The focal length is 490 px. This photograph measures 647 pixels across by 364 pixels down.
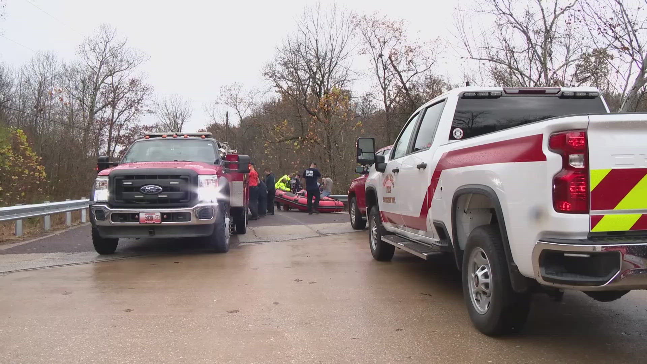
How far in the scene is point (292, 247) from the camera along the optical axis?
9.25m

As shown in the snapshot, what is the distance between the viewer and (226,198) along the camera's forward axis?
28.6 ft

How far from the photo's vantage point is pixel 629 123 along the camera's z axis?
3.09m

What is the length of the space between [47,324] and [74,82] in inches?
1486

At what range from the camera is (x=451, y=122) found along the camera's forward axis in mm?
5121

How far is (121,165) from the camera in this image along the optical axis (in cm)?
856

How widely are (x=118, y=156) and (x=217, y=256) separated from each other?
30.2m

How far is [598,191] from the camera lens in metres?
3.05

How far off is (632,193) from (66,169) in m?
29.3

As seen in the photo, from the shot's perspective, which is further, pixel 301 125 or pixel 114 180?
pixel 301 125

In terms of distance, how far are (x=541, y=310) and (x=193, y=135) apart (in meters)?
8.34

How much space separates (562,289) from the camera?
138 inches

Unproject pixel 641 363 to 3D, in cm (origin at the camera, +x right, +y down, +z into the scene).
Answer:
(218, 124, 337)

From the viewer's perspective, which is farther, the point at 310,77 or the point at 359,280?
the point at 310,77

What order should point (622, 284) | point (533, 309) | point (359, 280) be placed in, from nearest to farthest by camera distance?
point (622, 284), point (533, 309), point (359, 280)

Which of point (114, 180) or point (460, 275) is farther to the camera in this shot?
point (114, 180)

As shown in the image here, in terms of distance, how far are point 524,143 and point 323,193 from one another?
57.1 feet

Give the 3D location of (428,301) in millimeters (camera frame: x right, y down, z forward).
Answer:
(1119, 1266, 5234)

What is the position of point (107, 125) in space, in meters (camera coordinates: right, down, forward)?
(-16.56, -4.30, 37.78)

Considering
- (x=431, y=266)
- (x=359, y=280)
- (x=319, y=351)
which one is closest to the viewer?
(x=319, y=351)

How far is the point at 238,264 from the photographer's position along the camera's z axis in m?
7.46

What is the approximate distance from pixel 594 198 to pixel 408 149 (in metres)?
3.25

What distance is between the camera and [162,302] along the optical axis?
17.2ft
